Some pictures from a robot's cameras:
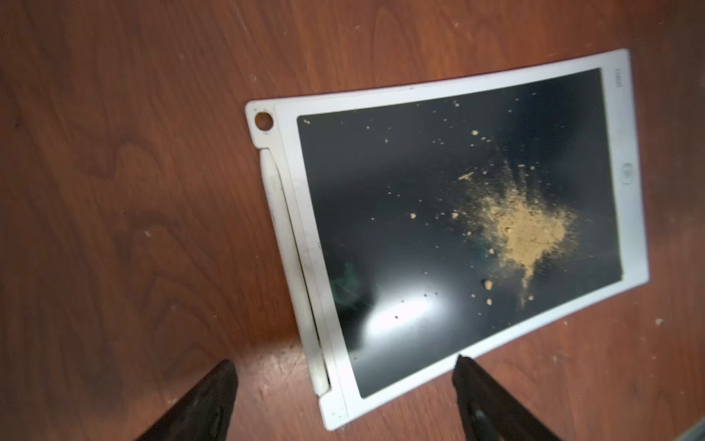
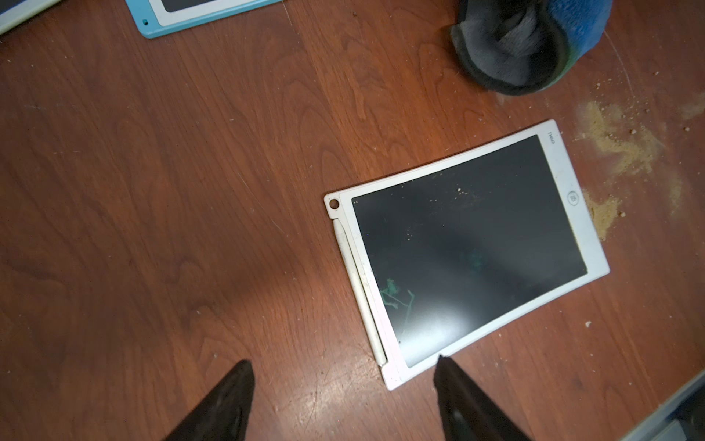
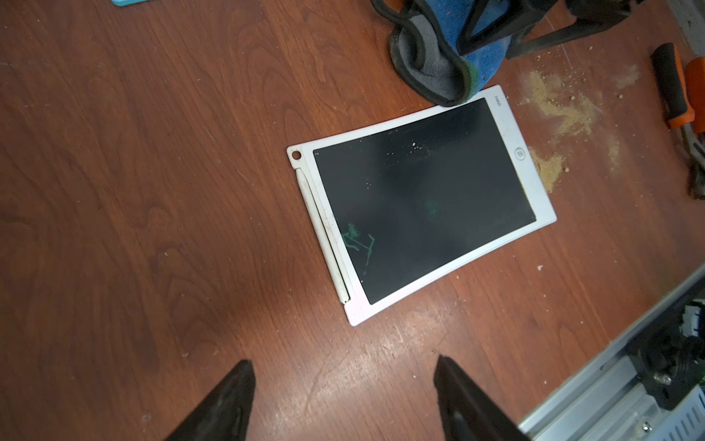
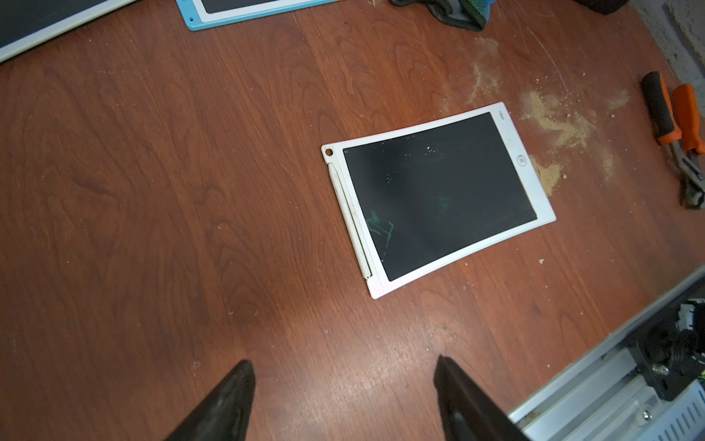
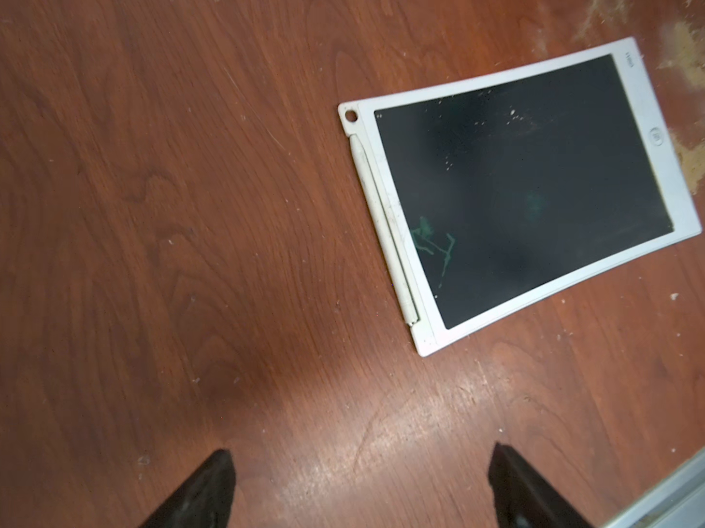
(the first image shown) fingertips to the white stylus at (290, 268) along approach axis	0.040 metres
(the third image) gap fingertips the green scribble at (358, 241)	0.136 metres
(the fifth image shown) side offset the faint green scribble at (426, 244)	right by 0.040 metres
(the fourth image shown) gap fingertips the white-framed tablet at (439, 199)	0.225 metres
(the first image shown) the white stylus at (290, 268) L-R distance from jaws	left by 0.028 metres
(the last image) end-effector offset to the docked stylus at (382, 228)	right by 0.011 metres; up by 0.020 metres; forward by 0.134 metres
